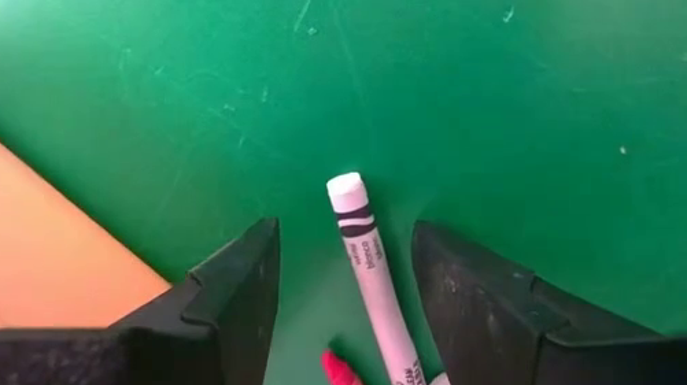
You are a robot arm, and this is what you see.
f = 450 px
Need depth of the white crayon at pixel (373, 287) from the camera. [inches] No need to be exact. Return JSON. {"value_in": 4}
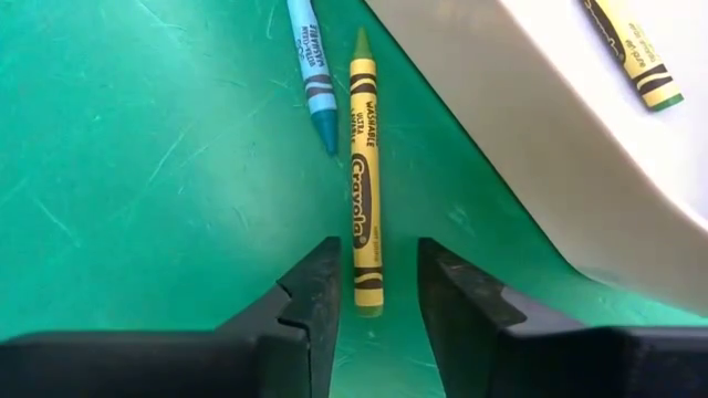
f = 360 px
Need depth of the yellow crayon at pixel (363, 176) from the camera. [inches] No need to be exact. Return JSON. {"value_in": 4}
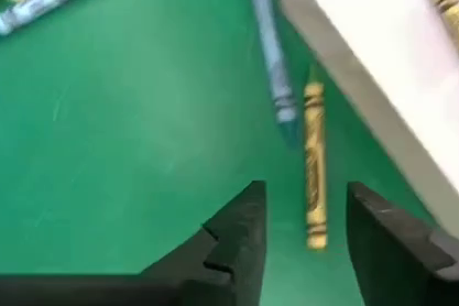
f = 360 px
Need depth of the yellow wax crayon at pixel (314, 163) from the camera. [inches] No need to be exact. Return JSON. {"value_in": 7}
